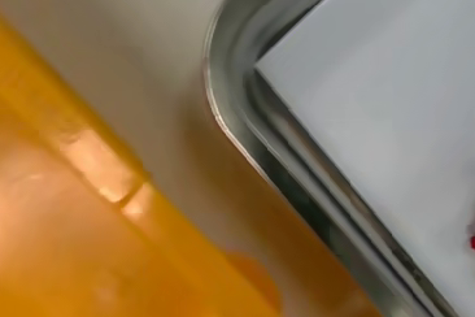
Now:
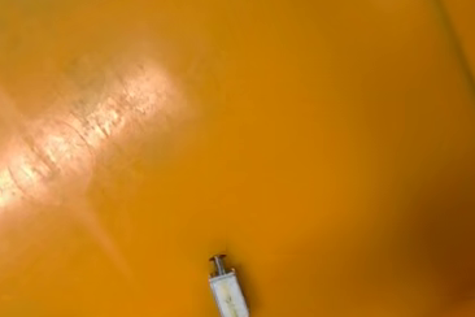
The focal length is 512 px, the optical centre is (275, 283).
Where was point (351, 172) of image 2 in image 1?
[72, 275]
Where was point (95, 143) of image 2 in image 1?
out of view
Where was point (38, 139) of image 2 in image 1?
out of view
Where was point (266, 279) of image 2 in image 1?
out of view
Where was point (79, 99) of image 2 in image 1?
out of view
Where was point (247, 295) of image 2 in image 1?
out of view
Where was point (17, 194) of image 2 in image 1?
out of view
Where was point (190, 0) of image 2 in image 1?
out of view
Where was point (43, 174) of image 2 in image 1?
out of view
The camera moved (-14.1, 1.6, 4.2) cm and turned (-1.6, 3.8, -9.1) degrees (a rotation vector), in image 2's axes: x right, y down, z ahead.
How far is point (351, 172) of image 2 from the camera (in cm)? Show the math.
Match in image 1: (72, 275)
Lens distortion: small
Without the rotation = (72, 275) rotated by (1.6, -3.8, 9.1) degrees = (36, 225)
Parallax in x = 36 - 351 = -315 px
Pixels from centre = 36 - 275 = -239 px
Depth = (focal length * move right - pixels from centre * move ahead) / parallax = (512 * (-14.1) - (-239) * 4.2) / (-315) = (-7219.2 - (-1003.8)) / (-315) = -6215.4 / (-315) = 19.7 cm
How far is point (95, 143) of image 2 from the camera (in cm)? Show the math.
Match in image 1: out of view, so can't triangulate
Depth ≈ 18.9 cm
